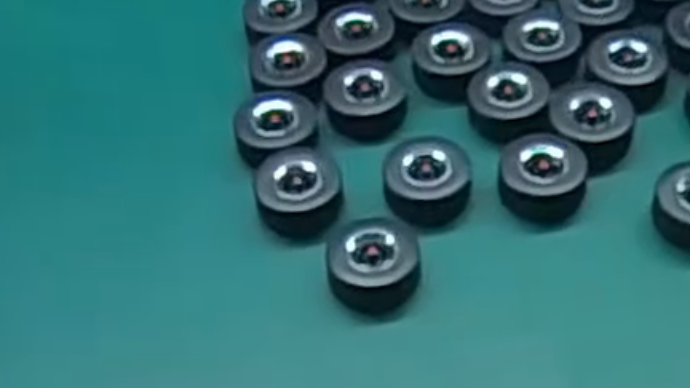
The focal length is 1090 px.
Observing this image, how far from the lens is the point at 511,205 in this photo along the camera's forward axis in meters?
0.460

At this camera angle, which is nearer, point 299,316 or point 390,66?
point 299,316

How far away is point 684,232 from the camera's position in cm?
45.0

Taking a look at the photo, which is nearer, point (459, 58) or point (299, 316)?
point (299, 316)

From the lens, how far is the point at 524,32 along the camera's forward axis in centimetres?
51.6

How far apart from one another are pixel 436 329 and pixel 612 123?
0.408 ft

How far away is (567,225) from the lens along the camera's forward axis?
456 millimetres

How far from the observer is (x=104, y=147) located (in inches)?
21.52

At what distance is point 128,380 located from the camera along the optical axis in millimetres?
443

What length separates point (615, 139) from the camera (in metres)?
0.473

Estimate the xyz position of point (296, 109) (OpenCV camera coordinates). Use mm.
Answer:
(-22, -39, 494)

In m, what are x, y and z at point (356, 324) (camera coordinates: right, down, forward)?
(0.005, 0.053, 0.444)

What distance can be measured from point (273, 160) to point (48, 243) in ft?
0.378

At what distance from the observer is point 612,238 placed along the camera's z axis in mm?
452

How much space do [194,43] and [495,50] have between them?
166mm

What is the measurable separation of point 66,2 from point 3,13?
33 millimetres

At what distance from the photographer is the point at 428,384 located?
1.375 feet

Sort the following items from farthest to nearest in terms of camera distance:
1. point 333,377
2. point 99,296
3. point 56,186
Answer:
1. point 56,186
2. point 99,296
3. point 333,377

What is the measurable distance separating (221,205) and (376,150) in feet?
0.267

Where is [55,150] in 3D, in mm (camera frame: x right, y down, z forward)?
(-144, -22, 544)

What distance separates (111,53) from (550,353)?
0.946 ft

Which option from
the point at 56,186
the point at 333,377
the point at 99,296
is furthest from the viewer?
the point at 56,186

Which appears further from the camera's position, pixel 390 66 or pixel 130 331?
pixel 390 66
